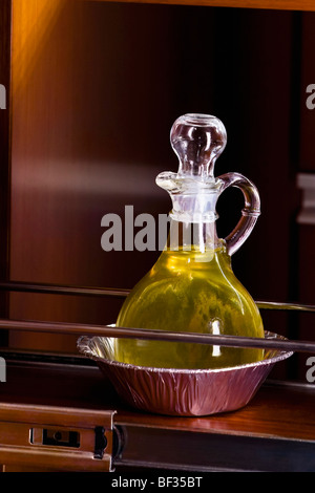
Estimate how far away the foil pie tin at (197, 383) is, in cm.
111.8
